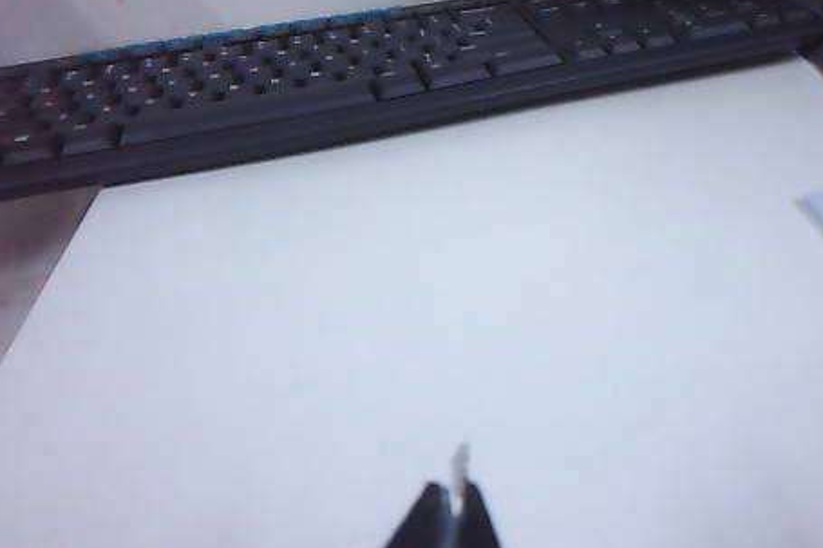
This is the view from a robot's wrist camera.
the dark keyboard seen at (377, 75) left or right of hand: Left
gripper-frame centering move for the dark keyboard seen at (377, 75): Left: 7.0 cm, down: 6.5 cm
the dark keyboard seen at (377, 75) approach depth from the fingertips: 30.2 cm
